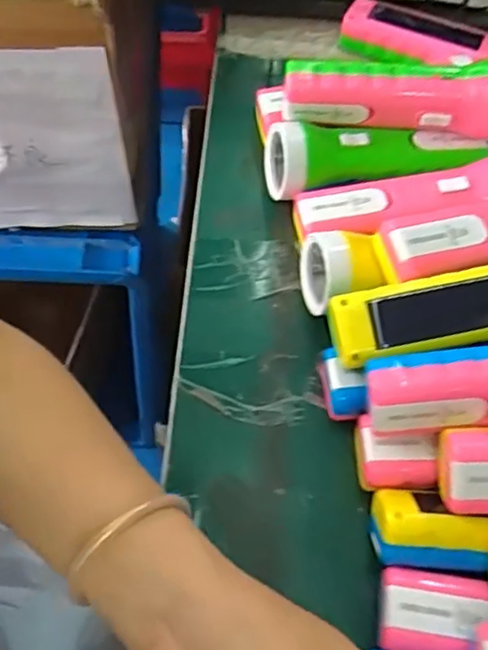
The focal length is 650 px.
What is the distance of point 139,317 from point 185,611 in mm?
453

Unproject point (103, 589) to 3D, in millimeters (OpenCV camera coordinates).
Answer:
(-57, 107, 259)

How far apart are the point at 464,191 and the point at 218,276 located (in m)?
0.176

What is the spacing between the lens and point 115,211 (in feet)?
2.116

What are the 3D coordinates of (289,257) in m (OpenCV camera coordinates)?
(0.032, -0.047, 0.456)

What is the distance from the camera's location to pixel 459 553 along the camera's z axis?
332 millimetres

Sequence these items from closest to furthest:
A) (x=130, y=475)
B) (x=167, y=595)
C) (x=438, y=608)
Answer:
(x=167, y=595) < (x=130, y=475) < (x=438, y=608)

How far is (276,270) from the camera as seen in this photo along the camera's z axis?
0.450 m

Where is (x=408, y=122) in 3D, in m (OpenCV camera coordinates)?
(0.115, -0.141, 0.455)

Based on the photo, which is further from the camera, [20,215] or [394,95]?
[20,215]

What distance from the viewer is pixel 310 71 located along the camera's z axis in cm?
44.6

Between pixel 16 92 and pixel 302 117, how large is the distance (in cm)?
22.5

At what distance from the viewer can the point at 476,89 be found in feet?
1.419

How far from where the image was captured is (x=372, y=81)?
1.417 ft

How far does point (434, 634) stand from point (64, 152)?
1.527 feet

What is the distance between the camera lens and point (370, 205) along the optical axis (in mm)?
438

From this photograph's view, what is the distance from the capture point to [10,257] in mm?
679

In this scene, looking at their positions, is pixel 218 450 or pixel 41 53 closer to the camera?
pixel 218 450

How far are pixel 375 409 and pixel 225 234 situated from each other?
18.4 centimetres

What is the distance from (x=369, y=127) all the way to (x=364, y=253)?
4.29 inches

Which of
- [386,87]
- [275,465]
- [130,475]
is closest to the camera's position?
[130,475]

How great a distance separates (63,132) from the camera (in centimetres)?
54.6

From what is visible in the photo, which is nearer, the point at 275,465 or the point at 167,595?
the point at 167,595
